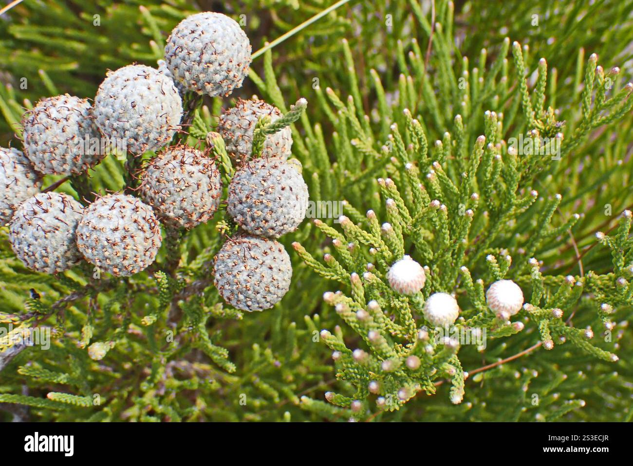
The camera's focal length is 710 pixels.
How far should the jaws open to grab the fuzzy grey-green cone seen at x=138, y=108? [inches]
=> approximately 0.6 inches
